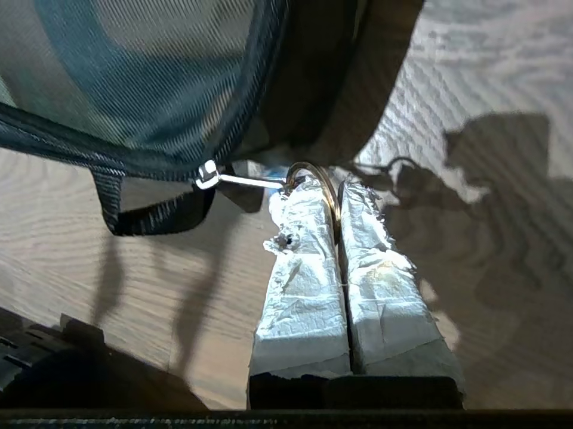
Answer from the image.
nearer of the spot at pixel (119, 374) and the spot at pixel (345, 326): spot at pixel (345, 326)
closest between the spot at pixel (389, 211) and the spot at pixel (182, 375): spot at pixel (389, 211)
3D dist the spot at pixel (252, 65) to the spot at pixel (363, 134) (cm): 16.7
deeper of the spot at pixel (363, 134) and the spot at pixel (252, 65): spot at pixel (363, 134)
